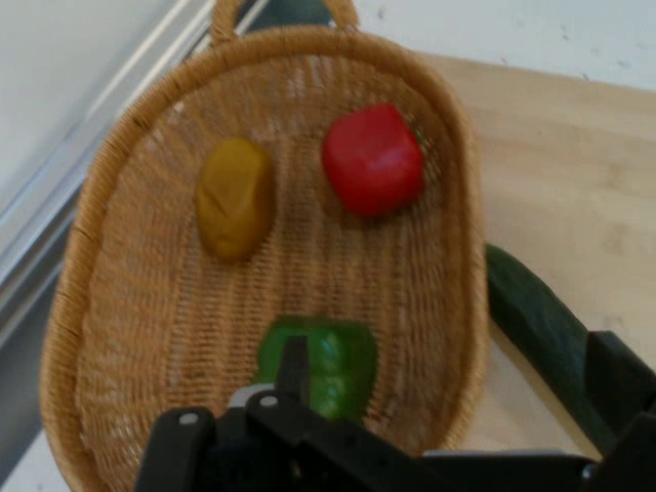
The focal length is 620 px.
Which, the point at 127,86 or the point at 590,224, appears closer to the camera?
the point at 590,224

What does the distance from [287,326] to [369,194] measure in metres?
0.107

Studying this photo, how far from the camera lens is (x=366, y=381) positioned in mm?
362

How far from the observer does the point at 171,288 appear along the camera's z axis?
45.0 cm

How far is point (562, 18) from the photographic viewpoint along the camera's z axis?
0.523m

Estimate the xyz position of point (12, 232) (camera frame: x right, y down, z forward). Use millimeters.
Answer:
(-277, -12, 549)

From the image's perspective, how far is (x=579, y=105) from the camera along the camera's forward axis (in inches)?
18.68

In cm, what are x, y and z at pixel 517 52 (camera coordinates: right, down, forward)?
(15.5, -15.9, 51.6)

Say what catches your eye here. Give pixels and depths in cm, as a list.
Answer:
- green pepper [333, 354]: 33.2 cm
- basket [104, 339]: 41.7 cm

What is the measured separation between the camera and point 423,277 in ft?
1.360

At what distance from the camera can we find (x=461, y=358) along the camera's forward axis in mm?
358

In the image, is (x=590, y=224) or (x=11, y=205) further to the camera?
(x=11, y=205)

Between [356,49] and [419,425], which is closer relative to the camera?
[419,425]

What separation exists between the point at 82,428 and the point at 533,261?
31.2cm

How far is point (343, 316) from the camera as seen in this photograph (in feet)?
1.384

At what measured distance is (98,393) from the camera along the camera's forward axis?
40.2 centimetres

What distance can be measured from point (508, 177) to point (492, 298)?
4.17 inches

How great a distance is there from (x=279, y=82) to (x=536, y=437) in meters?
0.310
